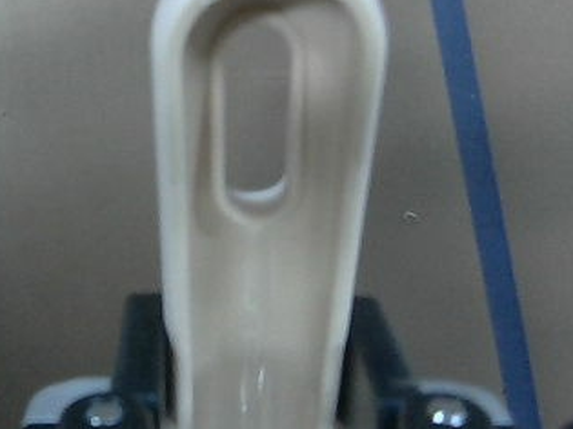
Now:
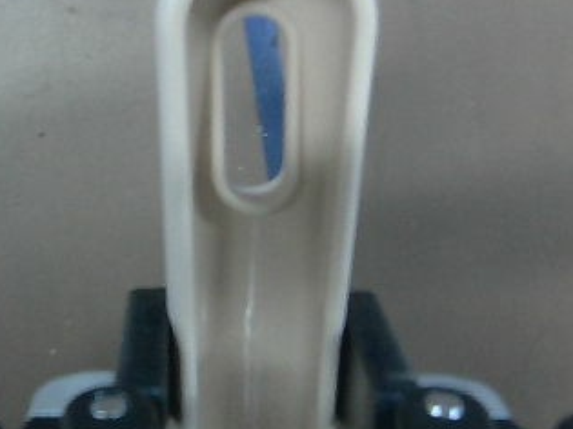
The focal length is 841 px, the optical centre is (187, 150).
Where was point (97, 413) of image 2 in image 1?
on the gripper
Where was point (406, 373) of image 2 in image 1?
on the gripper
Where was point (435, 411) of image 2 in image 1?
on the gripper
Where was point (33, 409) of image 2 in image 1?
on the gripper
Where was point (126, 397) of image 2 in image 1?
on the gripper
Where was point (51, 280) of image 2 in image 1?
out of view
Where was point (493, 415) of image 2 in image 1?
on the gripper
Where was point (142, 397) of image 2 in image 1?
on the gripper
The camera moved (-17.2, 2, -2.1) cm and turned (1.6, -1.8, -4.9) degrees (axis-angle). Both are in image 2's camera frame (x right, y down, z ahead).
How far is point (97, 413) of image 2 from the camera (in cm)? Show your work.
In image 1: it moves with the camera, so can't triangulate
Estimated depth ≈ 10.8 cm
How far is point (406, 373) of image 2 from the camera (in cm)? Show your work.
In image 1: it moves with the camera, so can't triangulate
Estimated depth ≈ 12.5 cm
